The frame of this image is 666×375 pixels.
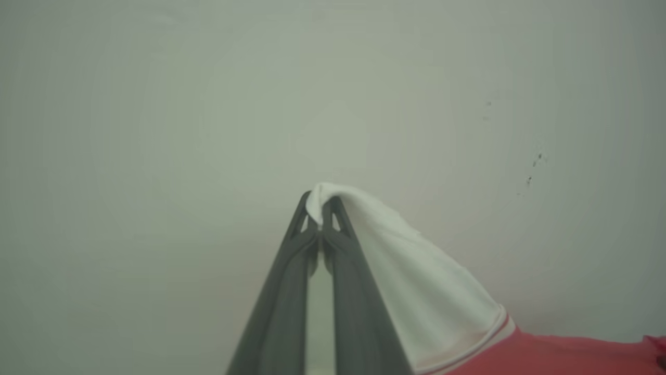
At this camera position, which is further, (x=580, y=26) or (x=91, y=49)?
(x=580, y=26)

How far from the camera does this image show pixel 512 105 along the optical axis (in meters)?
0.339

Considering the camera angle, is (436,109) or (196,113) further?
(436,109)

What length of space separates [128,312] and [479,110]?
493 millimetres

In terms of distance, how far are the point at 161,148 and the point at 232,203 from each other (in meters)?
0.096

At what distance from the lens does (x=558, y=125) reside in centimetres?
35.1

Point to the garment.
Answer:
(447,297)

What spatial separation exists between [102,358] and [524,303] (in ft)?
1.727

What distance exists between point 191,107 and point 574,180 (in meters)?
0.529

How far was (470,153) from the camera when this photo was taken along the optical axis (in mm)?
346

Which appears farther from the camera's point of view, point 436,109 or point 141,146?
point 436,109

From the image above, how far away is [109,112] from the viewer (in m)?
0.264

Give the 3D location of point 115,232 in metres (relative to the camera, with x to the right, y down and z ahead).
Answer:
(-0.228, 0.057, 0.258)

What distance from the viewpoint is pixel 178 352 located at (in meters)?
0.287

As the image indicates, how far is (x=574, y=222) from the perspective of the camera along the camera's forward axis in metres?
0.365

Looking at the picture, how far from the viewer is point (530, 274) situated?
316mm

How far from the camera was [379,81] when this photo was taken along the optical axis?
31.0 centimetres

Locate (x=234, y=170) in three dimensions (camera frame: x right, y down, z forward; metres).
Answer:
(-0.103, -0.008, 0.267)
